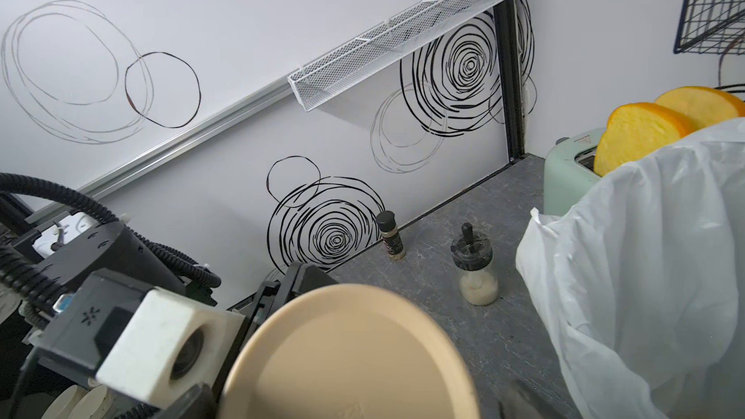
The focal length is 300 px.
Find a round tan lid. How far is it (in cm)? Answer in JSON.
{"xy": [348, 404], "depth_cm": 8.9}
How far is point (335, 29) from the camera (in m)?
0.573
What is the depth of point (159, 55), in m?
0.511
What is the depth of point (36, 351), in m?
0.097
